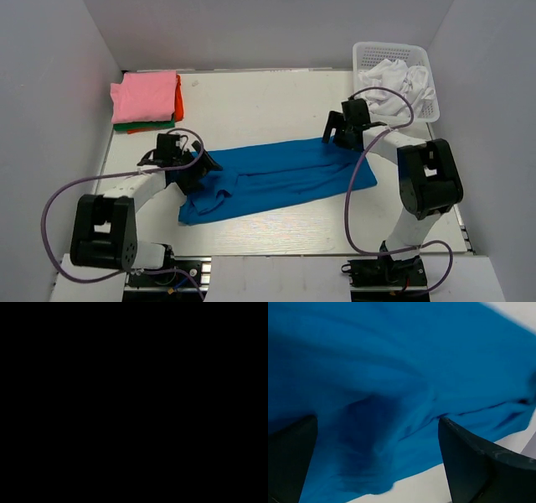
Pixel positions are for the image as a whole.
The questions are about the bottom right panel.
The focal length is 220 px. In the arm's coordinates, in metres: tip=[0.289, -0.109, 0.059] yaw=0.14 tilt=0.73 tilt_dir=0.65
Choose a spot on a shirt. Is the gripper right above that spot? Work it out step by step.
Shirt: pixel (378, 356)
Spot straight below the gripper: (349, 399)
Gap right in the picture ≈ 0.031 m
Gap up in the picture ≈ 0.027 m
Picture right, in the arm's axes = (cos(yaw), sin(yaw)) = (cos(0.14), sin(0.14)) = (0.990, 0.140)
Picture up, in the arm's axes = (-sin(yaw), cos(yaw)) = (-0.140, 0.990)
Move = gap right × picture right + gap up × picture up = 0.031 × (0.990, 0.140) + 0.027 × (-0.140, 0.990) = (0.027, 0.031) m
Target = tip + move = (0.289, -0.109) + (0.027, 0.031) = (0.316, -0.078) m
Length of the move = √(0.027² + 0.031²) = 0.041 m
Lined up (within 0.02 m)? 0.041 ≥ 0.02, so no
